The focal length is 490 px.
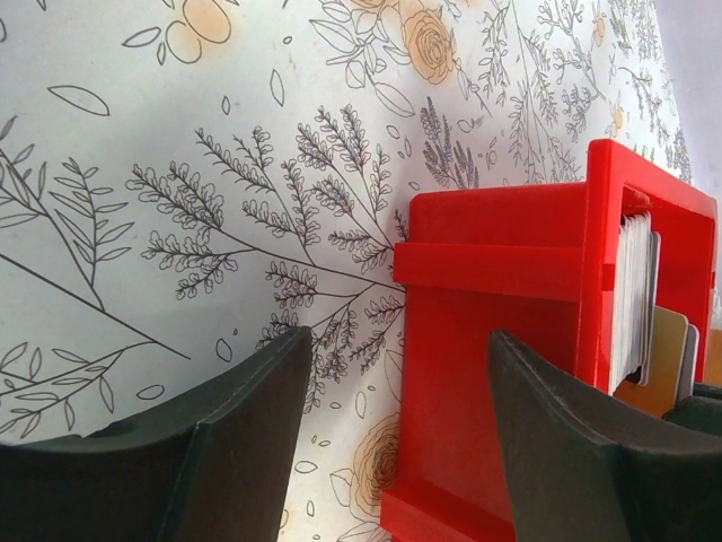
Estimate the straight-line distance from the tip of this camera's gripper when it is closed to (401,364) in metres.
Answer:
0.038

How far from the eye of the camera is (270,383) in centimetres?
10.8

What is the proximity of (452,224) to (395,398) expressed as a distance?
69mm

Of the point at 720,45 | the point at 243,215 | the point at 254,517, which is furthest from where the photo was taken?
the point at 720,45

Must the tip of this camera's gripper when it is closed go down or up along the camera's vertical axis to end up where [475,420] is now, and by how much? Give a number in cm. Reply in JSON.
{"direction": "down", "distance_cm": 2.9}

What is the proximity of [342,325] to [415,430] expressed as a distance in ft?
0.163

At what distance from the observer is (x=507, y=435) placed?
0.122 meters

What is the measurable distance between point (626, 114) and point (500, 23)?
0.153m

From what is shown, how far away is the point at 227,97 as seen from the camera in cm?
13.4

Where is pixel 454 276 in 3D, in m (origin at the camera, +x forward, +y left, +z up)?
(0.155, -0.030, -0.002)

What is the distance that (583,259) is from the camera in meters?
0.121

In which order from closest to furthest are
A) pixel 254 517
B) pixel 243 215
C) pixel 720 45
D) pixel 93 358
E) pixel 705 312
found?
pixel 254 517
pixel 93 358
pixel 243 215
pixel 705 312
pixel 720 45

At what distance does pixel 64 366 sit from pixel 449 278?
10.5cm

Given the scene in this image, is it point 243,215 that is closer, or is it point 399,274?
point 243,215

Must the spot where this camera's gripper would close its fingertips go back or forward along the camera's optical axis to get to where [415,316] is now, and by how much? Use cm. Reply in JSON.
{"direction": "forward", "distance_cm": 2.8}

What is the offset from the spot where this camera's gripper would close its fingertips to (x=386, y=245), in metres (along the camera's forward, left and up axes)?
(0.026, 0.003, 0.029)

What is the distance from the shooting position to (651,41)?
0.334 metres

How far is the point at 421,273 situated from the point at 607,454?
0.355 ft

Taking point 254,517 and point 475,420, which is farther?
point 475,420

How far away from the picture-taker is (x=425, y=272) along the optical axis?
0.538 feet

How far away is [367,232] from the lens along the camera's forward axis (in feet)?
0.554

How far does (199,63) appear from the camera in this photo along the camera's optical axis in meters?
0.129

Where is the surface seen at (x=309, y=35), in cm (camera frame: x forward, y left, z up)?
(15.0, 1.5, 7.2)

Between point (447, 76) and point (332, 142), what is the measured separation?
6.6 cm

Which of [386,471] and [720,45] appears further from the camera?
[720,45]

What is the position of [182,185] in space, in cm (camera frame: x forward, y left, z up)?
(12.8, 4.5, 2.2)

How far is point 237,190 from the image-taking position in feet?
0.452
